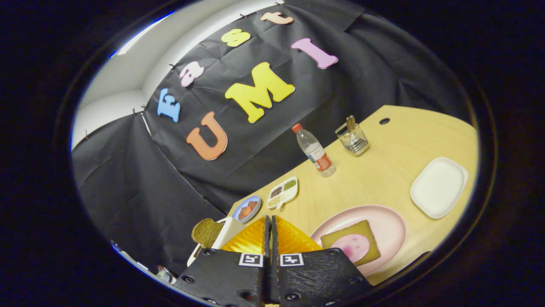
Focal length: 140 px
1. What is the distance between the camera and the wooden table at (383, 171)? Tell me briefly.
It's 298 millimetres away.
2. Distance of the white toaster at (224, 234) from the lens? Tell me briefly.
About 233 millimetres.
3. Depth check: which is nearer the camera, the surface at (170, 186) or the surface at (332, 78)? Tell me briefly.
The surface at (332, 78) is closer to the camera.
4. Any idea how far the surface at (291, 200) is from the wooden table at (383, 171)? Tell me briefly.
Estimated: 348 millimetres.
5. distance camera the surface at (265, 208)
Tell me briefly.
It's roughly 560 millimetres from the lens.
